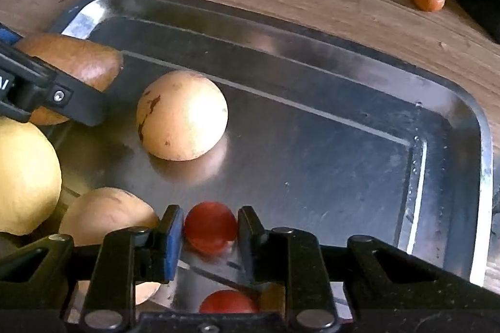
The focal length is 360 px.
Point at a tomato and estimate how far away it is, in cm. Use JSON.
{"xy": [210, 223], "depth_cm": 13.8}
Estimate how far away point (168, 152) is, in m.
0.175
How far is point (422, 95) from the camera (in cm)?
20.1
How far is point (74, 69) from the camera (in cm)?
16.9
